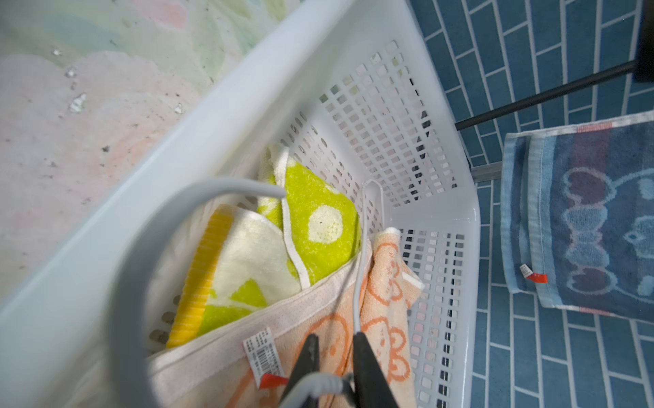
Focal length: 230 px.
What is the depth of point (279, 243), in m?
0.159
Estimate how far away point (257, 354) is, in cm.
12.9
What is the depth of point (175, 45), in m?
0.152
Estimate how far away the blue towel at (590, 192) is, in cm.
27.4
